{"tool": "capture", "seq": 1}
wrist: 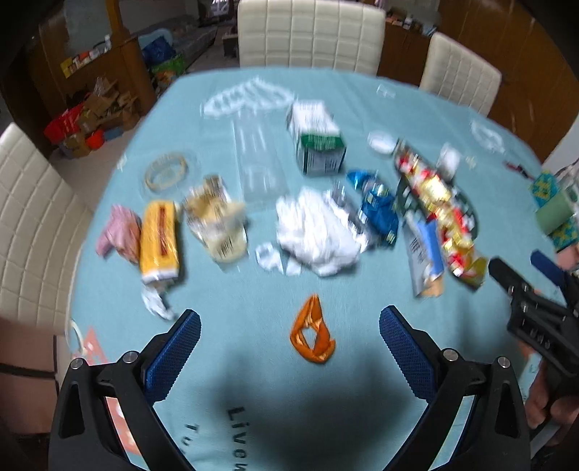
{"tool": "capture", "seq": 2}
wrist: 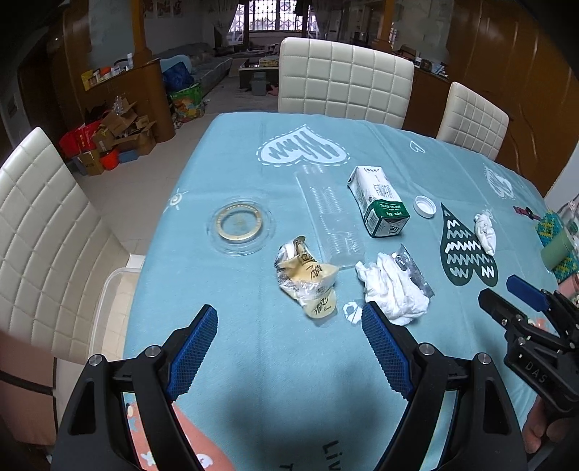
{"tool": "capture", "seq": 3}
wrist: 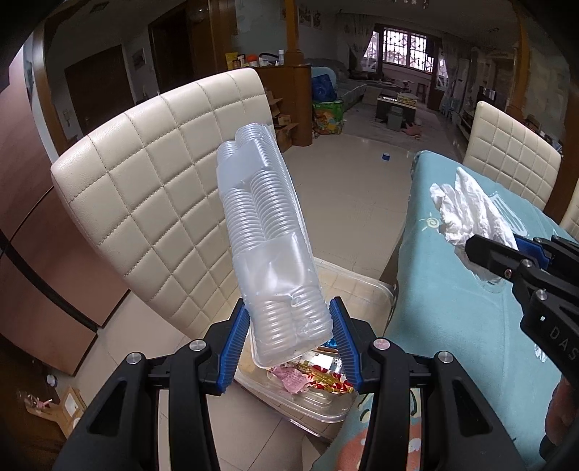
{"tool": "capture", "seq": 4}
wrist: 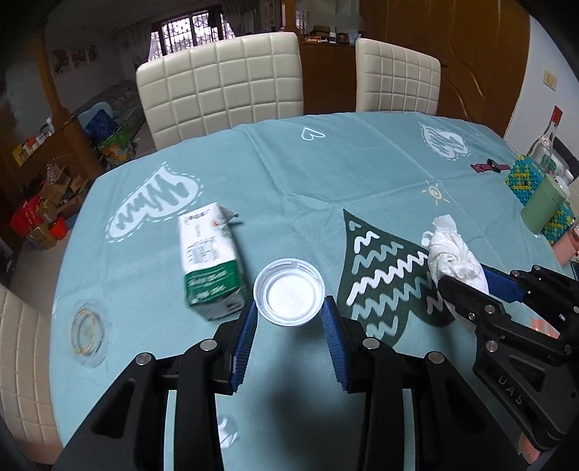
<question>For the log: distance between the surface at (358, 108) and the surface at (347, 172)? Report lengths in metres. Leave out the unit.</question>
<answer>0.448</answer>
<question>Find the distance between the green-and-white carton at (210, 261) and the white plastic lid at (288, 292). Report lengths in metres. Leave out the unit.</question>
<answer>0.079</answer>
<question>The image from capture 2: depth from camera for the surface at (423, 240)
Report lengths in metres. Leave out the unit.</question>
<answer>0.275</answer>
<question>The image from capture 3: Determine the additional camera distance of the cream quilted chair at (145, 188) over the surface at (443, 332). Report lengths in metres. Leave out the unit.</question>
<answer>0.053</answer>
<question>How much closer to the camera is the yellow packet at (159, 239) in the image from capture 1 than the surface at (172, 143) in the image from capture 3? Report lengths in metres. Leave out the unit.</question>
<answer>0.089</answer>
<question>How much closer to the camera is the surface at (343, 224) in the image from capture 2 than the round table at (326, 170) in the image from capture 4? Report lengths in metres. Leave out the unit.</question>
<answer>0.045</answer>
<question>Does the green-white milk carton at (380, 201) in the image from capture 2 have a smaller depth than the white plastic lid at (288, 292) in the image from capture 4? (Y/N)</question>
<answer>N</answer>
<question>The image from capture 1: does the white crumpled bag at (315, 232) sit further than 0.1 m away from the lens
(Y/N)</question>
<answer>Y</answer>
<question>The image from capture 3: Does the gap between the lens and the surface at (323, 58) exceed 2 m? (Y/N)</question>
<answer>Y</answer>
